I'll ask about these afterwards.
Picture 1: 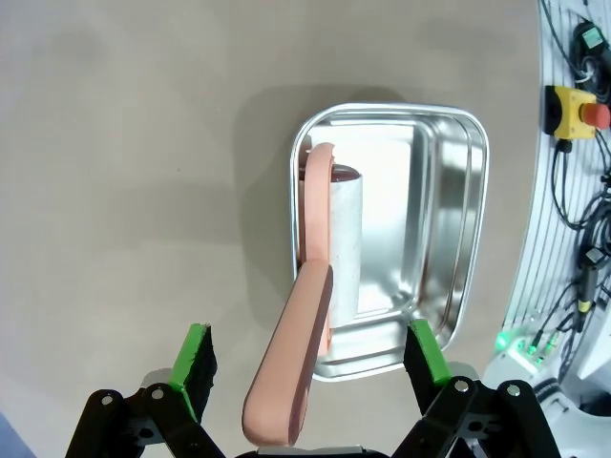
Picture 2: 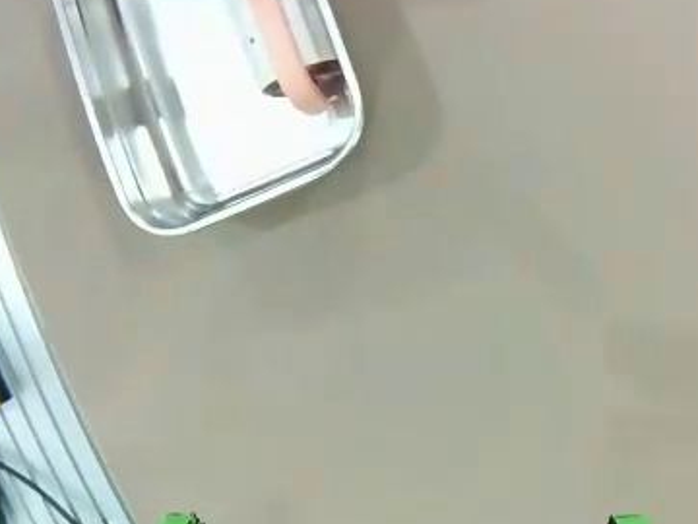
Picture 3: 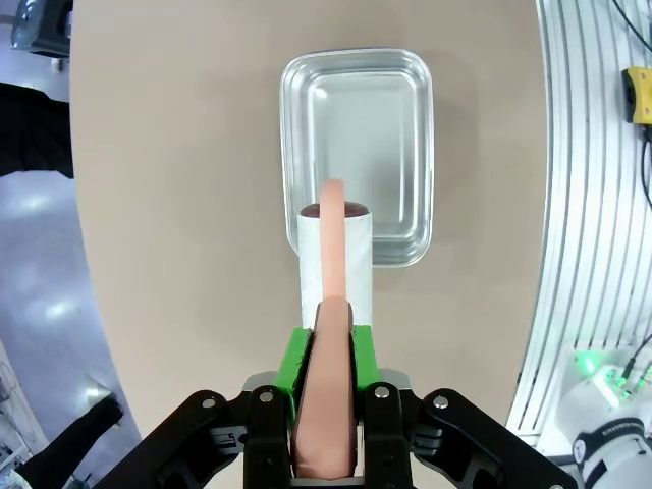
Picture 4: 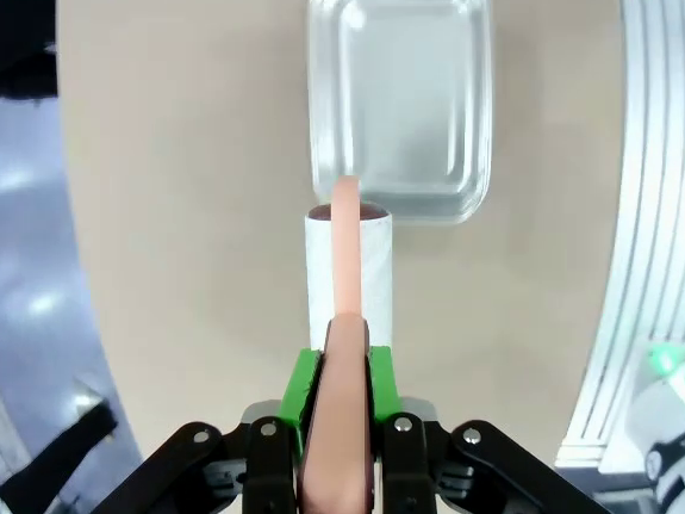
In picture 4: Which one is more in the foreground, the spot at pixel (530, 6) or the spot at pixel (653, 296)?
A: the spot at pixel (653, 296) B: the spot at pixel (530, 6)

B

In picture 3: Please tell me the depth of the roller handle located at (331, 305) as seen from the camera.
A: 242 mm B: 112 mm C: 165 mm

C

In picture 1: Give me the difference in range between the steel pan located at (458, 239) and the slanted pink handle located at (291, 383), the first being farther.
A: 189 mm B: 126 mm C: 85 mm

B

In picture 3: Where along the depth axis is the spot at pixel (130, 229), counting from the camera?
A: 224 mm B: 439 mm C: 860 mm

B

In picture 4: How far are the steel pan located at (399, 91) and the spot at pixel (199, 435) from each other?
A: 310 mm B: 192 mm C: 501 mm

A

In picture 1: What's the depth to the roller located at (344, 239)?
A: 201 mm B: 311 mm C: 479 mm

A

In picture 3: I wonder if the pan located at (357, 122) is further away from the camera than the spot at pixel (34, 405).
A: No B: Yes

A

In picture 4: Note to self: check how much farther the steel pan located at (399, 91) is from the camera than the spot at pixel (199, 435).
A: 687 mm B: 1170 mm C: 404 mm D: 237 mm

D

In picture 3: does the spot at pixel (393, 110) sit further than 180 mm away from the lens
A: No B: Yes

B

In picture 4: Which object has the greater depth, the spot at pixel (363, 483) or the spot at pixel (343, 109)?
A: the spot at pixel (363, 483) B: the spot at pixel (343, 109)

B

